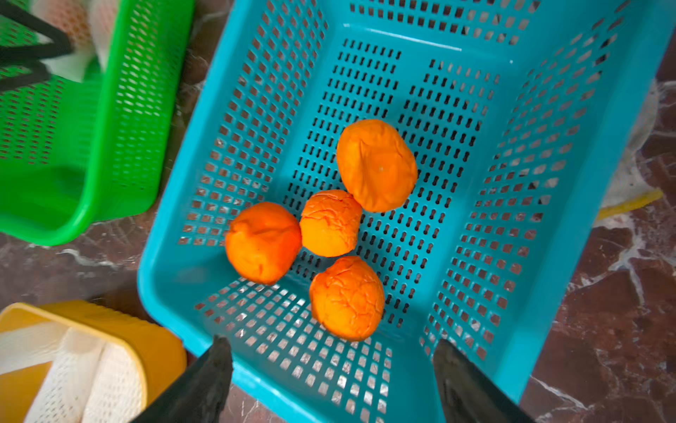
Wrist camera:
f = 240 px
Q: Which one's nearer to the gripper jaws — the bright orange at (264, 235) or the blue basket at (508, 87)?
A: The bright orange.
